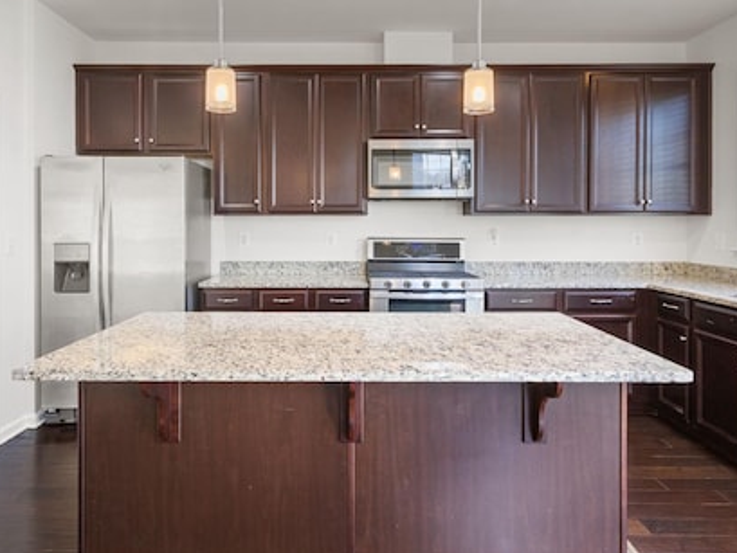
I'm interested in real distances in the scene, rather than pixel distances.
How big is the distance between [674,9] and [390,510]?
372 cm

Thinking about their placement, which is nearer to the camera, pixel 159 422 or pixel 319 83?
pixel 159 422

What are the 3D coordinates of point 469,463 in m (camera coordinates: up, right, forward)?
(-0.60, 0.33, 1.86)

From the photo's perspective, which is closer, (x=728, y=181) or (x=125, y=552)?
(x=125, y=552)

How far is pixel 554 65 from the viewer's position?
13.3 ft

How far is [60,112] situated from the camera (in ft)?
12.5

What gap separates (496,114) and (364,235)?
1.36 meters

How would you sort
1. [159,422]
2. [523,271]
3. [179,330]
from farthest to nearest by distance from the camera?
1. [523,271]
2. [179,330]
3. [159,422]

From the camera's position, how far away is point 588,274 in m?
4.46

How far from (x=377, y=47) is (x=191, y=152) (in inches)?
66.4

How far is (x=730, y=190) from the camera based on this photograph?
398 cm

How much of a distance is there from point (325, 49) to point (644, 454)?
11.7 ft

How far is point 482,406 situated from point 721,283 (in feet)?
10.0

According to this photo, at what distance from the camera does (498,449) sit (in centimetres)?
186

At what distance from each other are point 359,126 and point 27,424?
9.85 ft

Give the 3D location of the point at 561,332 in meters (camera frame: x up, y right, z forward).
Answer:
(-0.20, 0.72, 2.11)

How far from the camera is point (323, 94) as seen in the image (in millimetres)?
4037

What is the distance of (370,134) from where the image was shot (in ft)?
13.4

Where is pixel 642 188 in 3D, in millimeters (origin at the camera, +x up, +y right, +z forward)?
(665, 2035, 4158)

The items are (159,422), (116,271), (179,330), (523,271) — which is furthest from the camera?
(523,271)

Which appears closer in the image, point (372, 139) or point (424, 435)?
point (424, 435)

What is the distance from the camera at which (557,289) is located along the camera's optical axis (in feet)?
12.9

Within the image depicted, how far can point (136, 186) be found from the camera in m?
3.57
